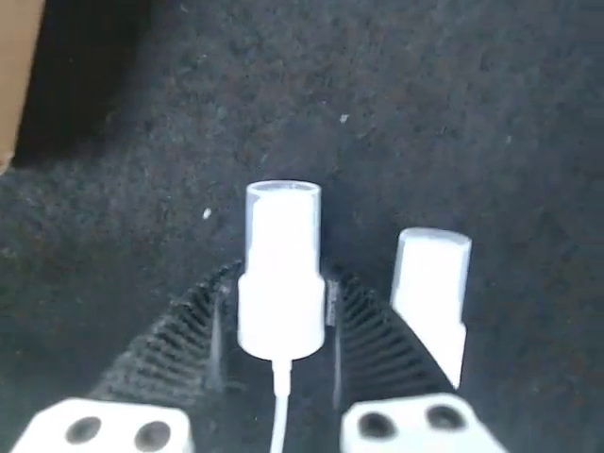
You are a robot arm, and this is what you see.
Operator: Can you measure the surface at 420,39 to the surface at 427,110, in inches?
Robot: 0.7in
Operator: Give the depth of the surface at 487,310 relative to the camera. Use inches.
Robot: 4.9in
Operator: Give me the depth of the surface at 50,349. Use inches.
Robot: 5.2in
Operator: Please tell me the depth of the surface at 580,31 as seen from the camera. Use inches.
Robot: 4.1in
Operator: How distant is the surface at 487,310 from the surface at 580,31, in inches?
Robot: 3.0in
